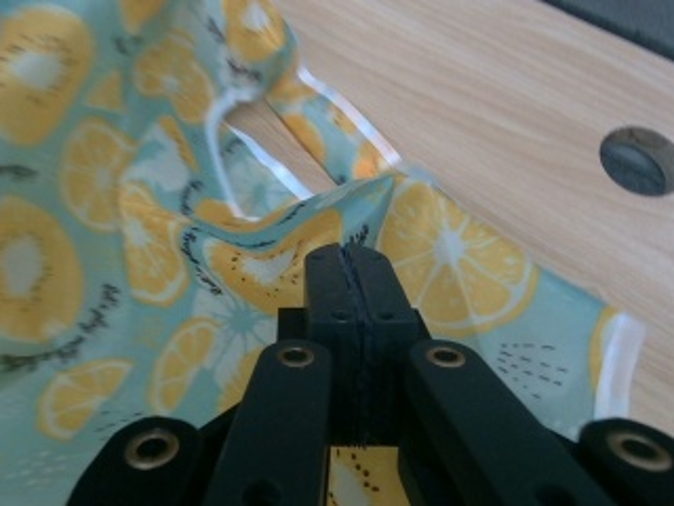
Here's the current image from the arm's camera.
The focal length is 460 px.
- larger camera distance the round grey plug near (x=641, y=161) or pixel (x=380, y=308): round grey plug near (x=641, y=161)
- estimated depth of pixel (x=418, y=395) (cm): 6.8
- depth at pixel (x=335, y=72) (cm): 29.9
